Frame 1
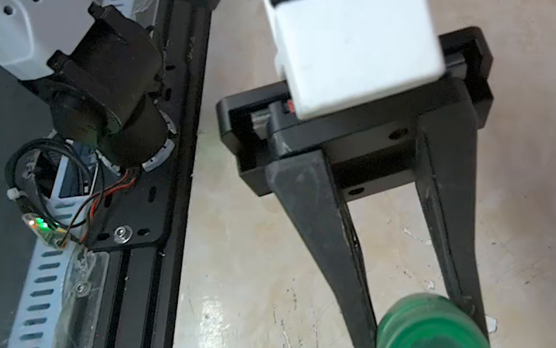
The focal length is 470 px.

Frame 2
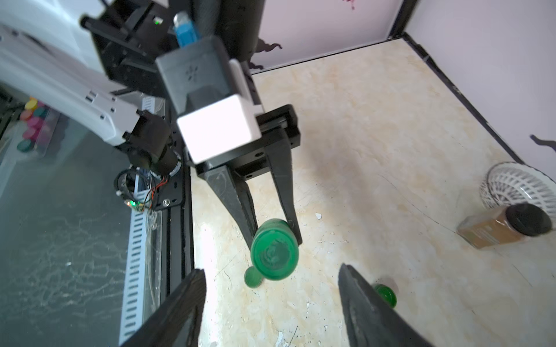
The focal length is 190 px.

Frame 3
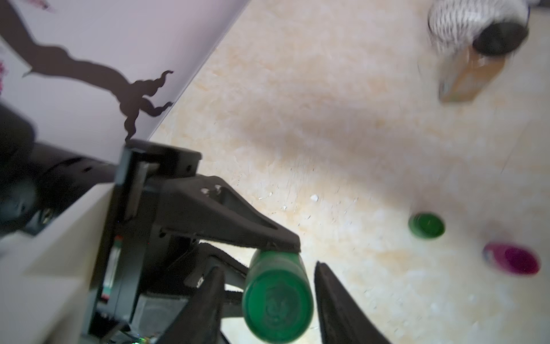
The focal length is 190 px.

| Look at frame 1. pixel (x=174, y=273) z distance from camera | 46 centimetres |
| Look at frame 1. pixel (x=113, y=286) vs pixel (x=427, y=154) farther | pixel (x=113, y=286) |
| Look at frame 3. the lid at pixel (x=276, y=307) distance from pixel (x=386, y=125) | 35 centimetres |
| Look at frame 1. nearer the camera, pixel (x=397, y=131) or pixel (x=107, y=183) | pixel (x=397, y=131) |
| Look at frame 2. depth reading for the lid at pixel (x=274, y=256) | 13 centimetres |
